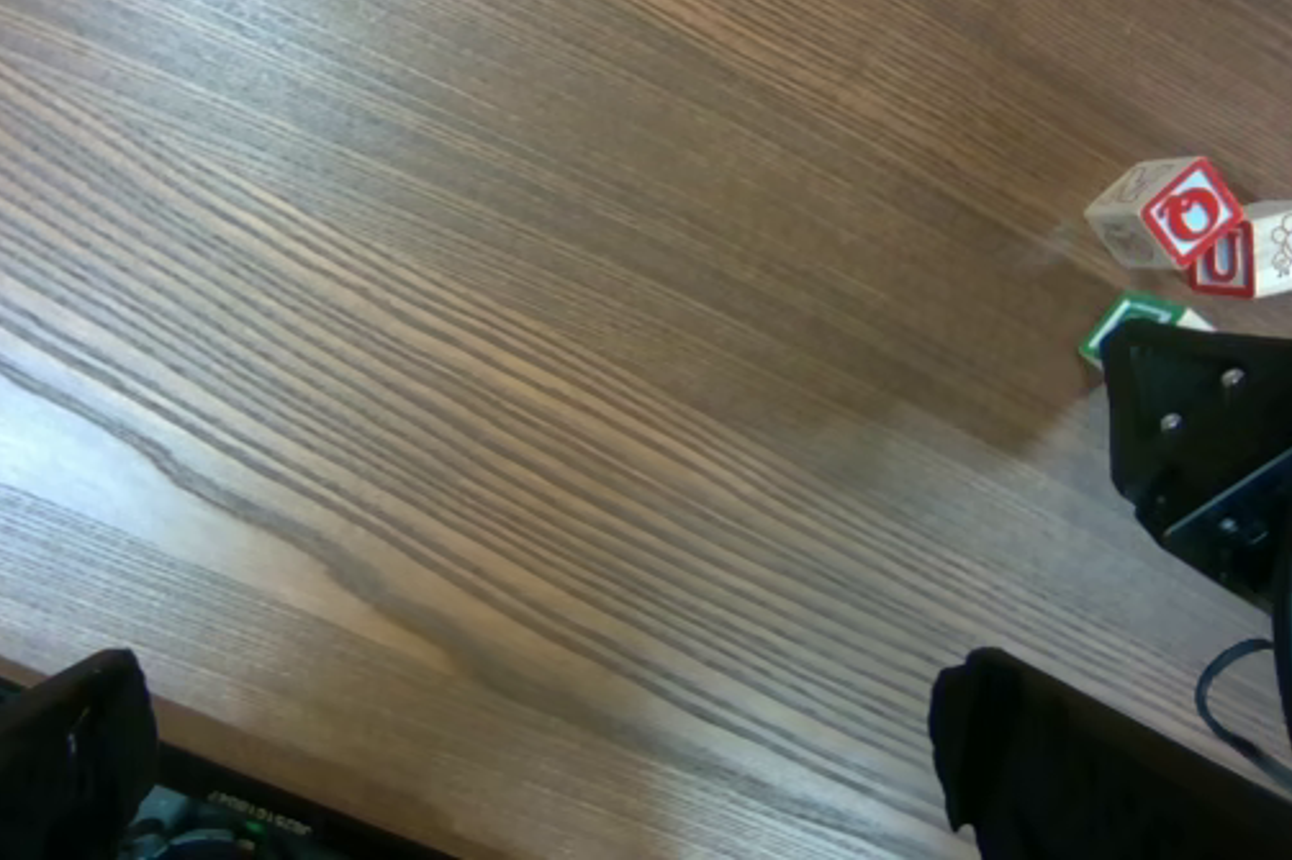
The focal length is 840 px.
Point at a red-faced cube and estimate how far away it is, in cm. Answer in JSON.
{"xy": [1162, 216], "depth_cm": 29.7}
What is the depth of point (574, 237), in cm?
32.0
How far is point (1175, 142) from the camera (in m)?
0.320
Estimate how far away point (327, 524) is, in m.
0.340
